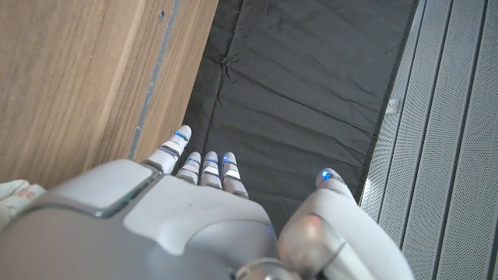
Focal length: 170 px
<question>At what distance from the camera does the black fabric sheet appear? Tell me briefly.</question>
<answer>Roughly 724 mm.</answer>
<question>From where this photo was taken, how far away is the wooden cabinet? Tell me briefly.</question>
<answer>It's about 141 mm away.</answer>
